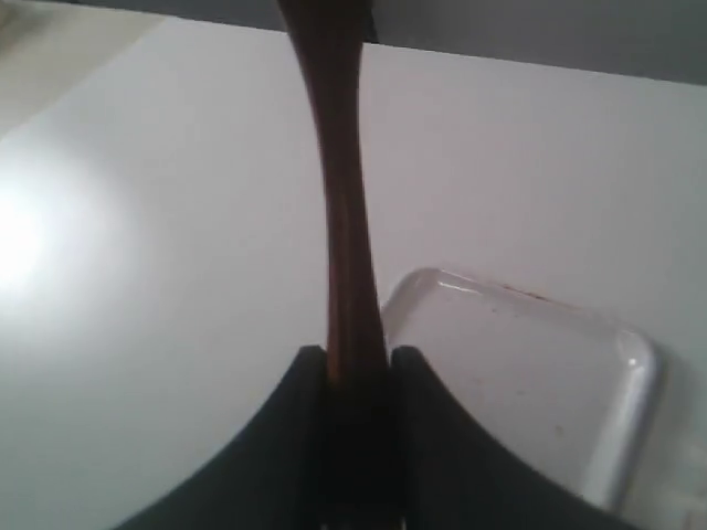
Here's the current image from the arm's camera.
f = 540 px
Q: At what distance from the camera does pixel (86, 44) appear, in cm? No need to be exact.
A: Approx. 99 cm
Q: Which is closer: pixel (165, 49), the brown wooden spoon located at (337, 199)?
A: The brown wooden spoon located at (337, 199)
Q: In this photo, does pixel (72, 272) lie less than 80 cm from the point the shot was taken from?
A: Yep
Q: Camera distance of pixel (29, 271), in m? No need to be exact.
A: Approx. 0.60 m
